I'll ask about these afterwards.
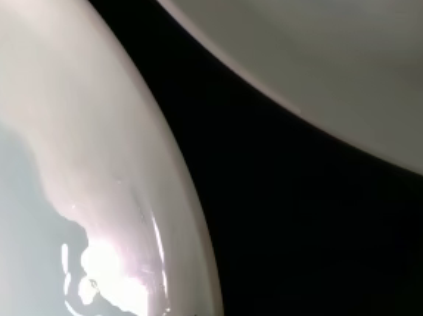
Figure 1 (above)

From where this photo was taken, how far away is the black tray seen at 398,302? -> 3.6 in
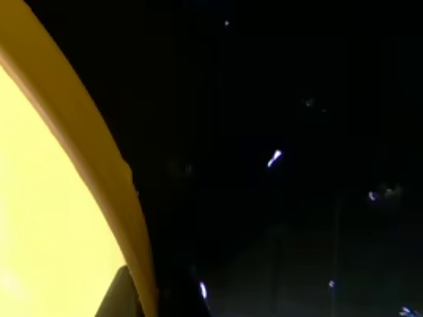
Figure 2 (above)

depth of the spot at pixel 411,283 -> 3.8 in
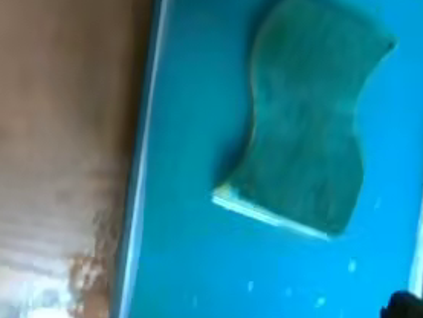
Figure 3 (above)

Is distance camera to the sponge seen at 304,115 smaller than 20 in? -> yep
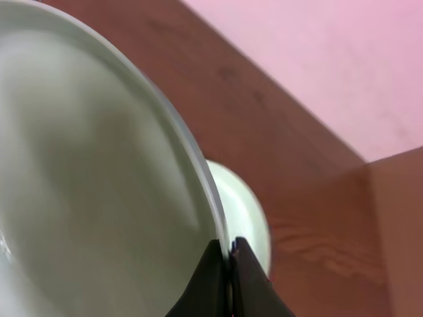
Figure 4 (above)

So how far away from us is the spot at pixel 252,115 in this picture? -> 20.3 in
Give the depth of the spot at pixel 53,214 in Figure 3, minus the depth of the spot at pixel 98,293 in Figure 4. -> 5.9 in
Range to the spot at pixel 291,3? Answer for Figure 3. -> 10.3 in
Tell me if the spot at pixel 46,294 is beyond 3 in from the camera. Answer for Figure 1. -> yep
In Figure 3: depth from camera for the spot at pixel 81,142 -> 10.5 in
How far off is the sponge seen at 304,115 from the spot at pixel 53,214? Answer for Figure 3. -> 5.6 in
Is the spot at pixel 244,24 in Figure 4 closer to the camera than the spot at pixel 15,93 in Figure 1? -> nope
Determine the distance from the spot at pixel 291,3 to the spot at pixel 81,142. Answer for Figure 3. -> 5.3 in
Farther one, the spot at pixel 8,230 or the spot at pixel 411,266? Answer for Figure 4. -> the spot at pixel 411,266
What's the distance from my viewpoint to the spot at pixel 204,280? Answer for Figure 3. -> 10.9 in
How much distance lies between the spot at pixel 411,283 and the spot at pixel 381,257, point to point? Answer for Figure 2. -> 0.3 in
